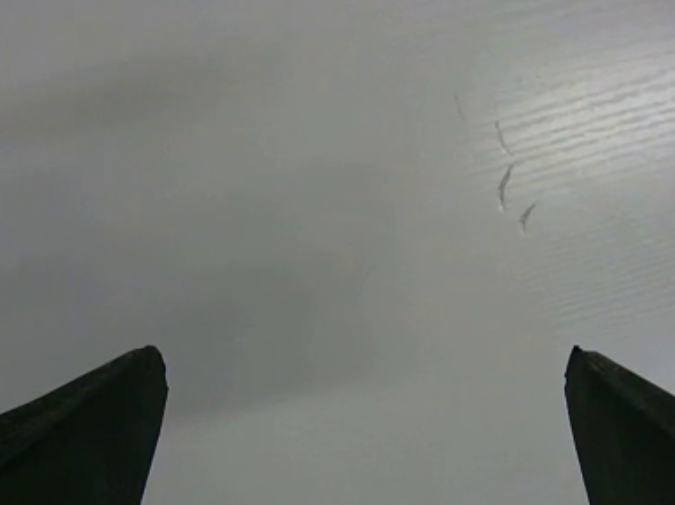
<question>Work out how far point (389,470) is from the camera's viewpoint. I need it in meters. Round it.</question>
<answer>0.32 m.</answer>
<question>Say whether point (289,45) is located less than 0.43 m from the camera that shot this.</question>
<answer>Yes.</answer>
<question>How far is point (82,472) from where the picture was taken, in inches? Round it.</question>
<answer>4 in.</answer>
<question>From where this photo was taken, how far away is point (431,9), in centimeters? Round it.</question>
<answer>29 cm.</answer>
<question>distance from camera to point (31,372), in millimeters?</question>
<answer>324 mm.</answer>
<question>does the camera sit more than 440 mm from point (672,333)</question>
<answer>No.</answer>
